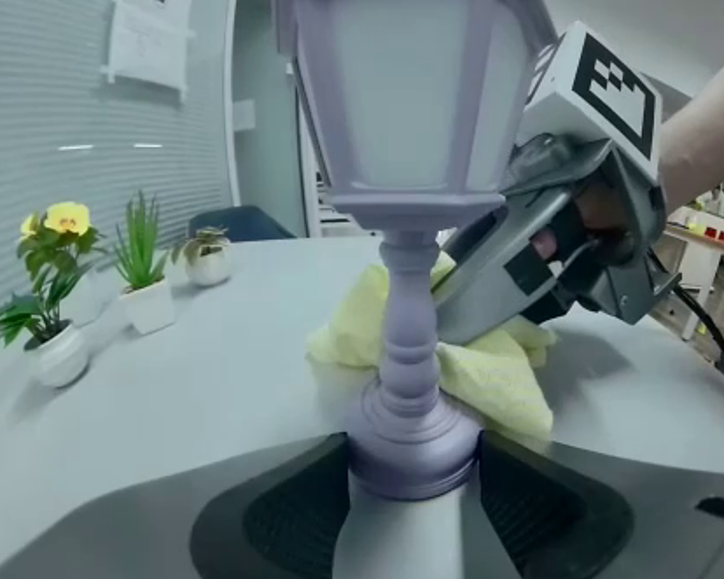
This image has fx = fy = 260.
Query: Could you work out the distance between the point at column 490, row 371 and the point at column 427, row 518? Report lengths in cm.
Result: roughly 6.7 cm
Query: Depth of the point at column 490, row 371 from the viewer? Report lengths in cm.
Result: roughly 9.8 cm
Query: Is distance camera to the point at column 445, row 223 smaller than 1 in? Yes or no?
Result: no
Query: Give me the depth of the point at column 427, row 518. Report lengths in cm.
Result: roughly 8.1 cm
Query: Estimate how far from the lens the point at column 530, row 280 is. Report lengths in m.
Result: roughly 0.096 m
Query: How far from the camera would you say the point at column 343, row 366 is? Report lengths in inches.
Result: roughly 7.1 in
